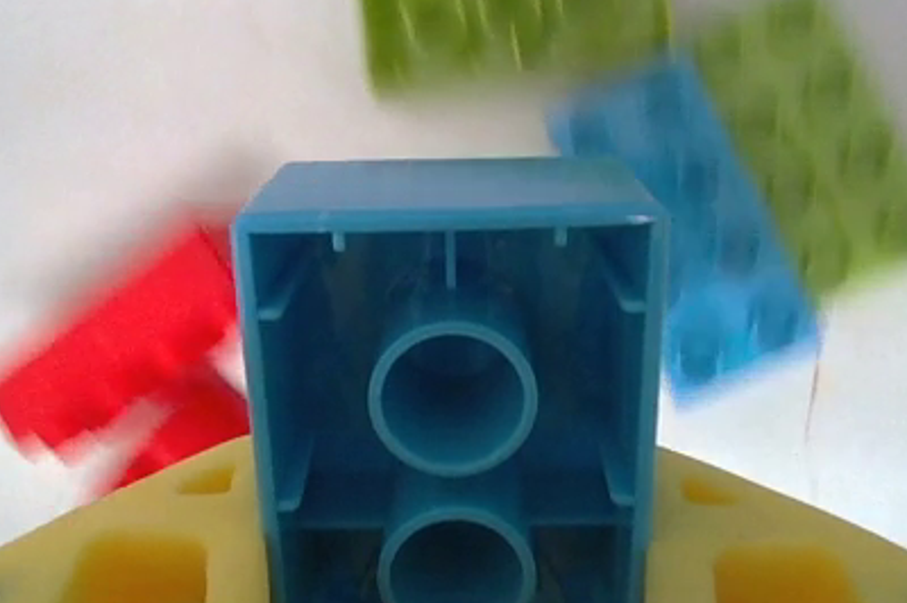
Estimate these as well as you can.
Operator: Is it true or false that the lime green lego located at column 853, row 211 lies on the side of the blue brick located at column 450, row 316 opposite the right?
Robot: False
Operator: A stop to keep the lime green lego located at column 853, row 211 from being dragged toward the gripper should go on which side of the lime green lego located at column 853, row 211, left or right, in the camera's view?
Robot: Left
